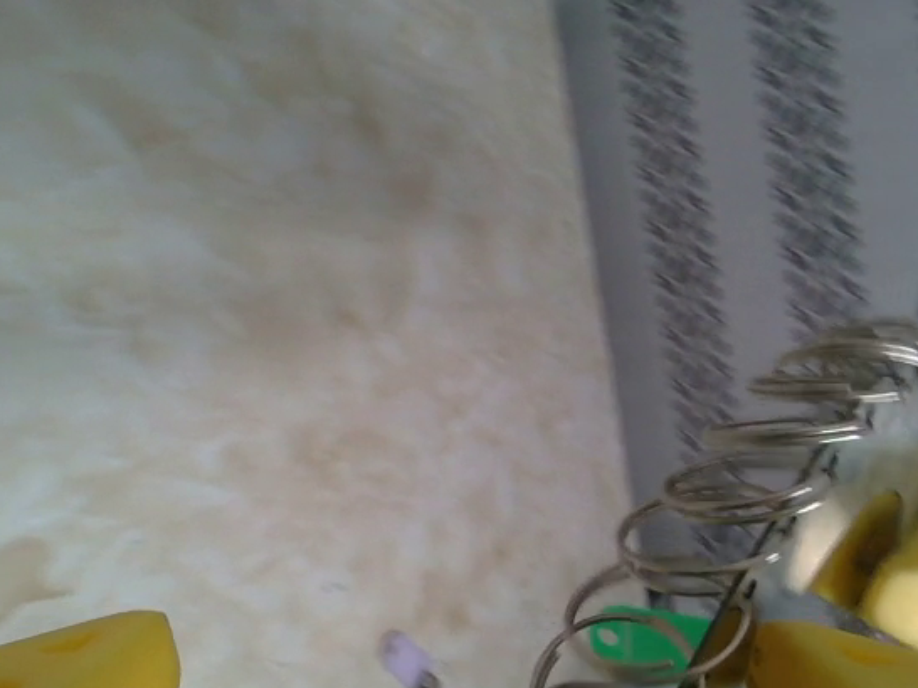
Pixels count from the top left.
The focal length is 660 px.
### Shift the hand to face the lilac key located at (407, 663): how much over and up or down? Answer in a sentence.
Go 33mm left and 241mm down.

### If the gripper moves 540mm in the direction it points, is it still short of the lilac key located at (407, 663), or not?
no

